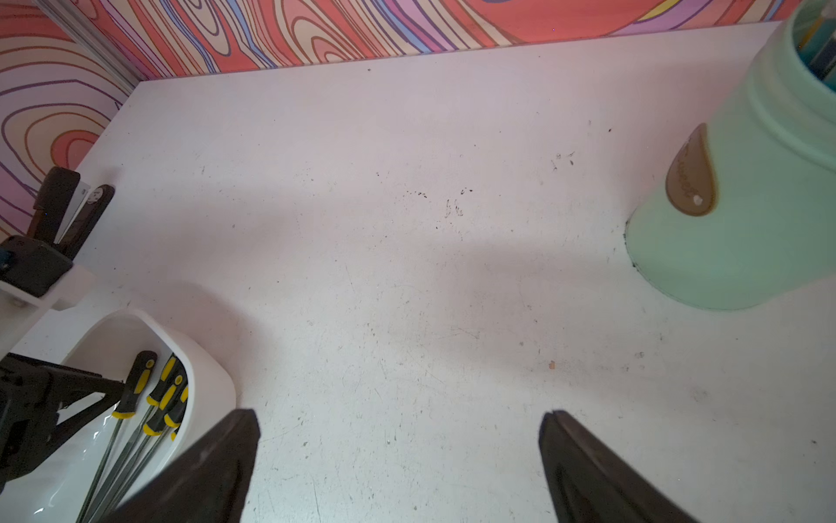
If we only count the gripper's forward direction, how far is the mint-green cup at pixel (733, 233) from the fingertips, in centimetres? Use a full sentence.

Depth-wise, along the approach, the mint-green cup at pixel (733, 233) lies in front of the fingers by 9.1cm.

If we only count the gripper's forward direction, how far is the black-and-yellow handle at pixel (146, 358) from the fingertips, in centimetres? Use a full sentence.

Depth-wise, along the approach, the black-and-yellow handle at pixel (146, 358) lies in front of the fingers by 17.8cm.

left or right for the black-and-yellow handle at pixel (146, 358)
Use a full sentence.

Relative to the gripper, the black-and-yellow handle at pixel (146, 358) is on the left.

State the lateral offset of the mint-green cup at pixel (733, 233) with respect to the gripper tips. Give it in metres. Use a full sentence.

The TCP must translate sideways to align with the mint-green cup at pixel (733, 233), by 0.183m to the right.

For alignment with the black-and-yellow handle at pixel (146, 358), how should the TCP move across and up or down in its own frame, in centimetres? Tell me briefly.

The gripper should go 28.4cm to the left and 14.5cm down.

